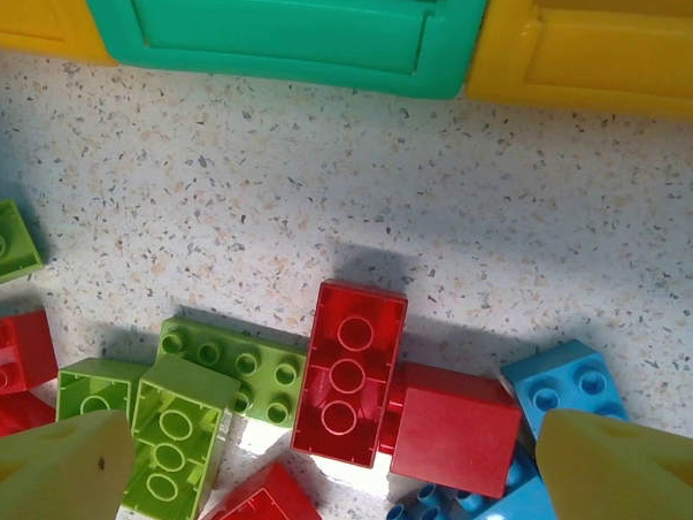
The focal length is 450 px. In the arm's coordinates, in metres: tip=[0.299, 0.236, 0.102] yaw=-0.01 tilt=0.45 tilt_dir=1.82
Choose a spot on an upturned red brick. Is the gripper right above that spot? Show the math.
Upturned red brick: at (348, 373)
Where the gripper would land: (357, 356)
Gap right in the picture ≈ -0.004 m
Gap up in the picture ≈ -0.007 m
Picture right, in the arm's axes = (cos(yaw), sin(yaw)) = (cos(-0.01), sin(-0.01)) = (1.000, -0.010)
Picture up, in the arm's axes = (-sin(yaw), cos(yaw)) = (0.010, 1.000)
Move = gap right × picture right + gap up × picture up = -0.004 × (1.000, -0.010) + (-0.007) × (0.010, 1.000) = (-0.004, -0.007) m
Target = tip + move = (0.299, 0.236) + (-0.004, -0.007) = (0.295, 0.229) m
Length of the move = √((-0.004)² + (-0.007)²) = 0.008 m
Lined up (within 0.02 m)? 0.008 < 0.02, so yes
